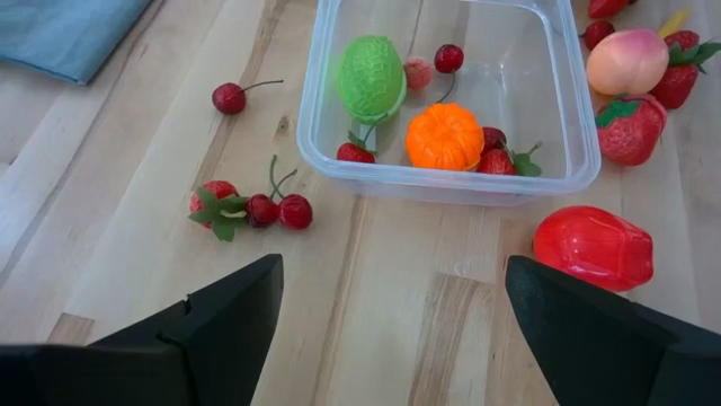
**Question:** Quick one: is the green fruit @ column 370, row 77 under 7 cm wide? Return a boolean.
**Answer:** true

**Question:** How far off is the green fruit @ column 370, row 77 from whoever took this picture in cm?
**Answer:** About 24.0 cm from the camera.

